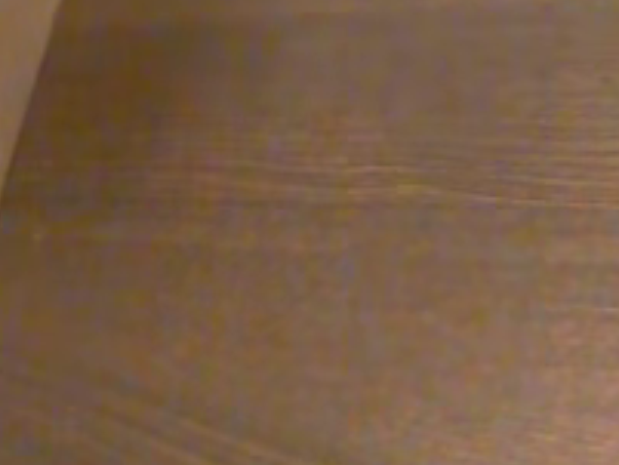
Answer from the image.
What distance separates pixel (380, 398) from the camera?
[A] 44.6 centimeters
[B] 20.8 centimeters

[A]

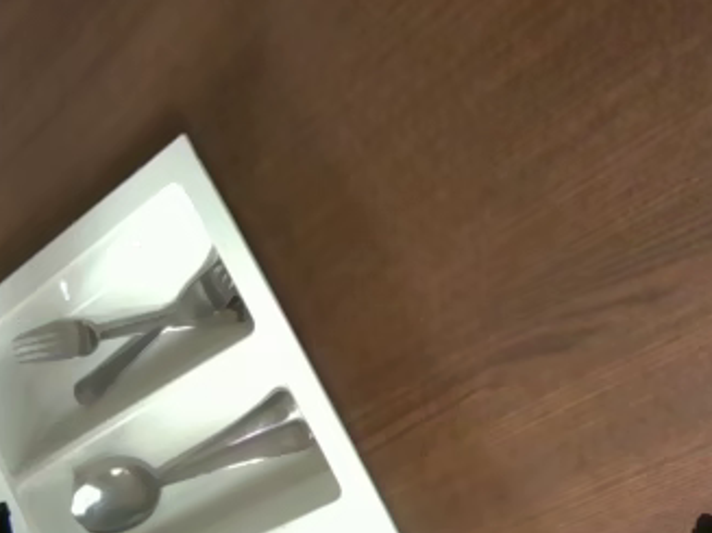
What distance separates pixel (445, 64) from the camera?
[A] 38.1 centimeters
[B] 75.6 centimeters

[A]

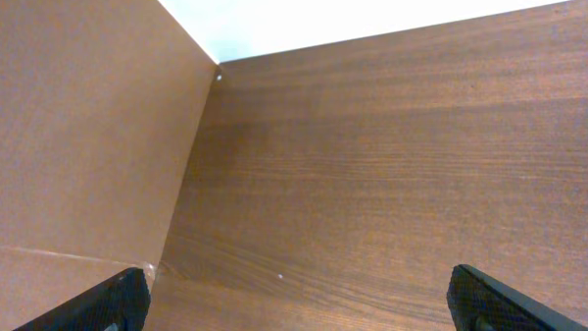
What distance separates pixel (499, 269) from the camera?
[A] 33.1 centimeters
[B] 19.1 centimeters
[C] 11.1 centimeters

[A]

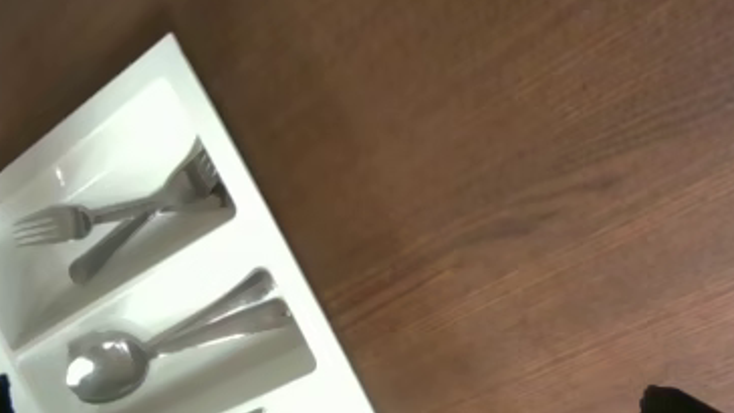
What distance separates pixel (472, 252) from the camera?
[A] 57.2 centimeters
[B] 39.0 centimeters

[B]

